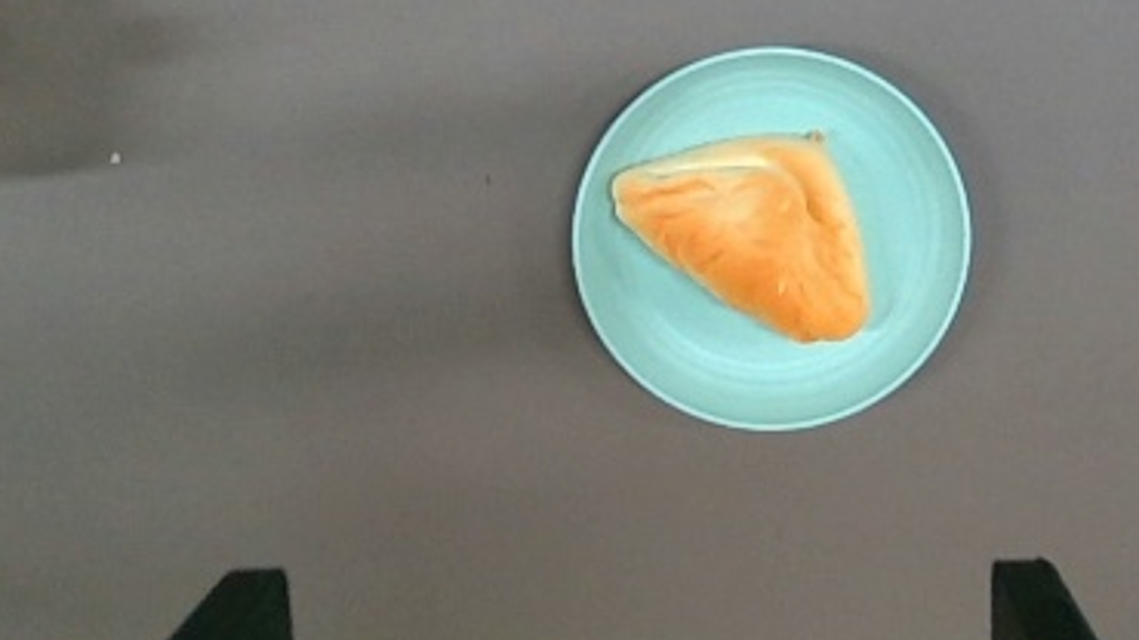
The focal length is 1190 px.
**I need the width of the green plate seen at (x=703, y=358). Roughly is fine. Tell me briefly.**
I'd say 20 centimeters.

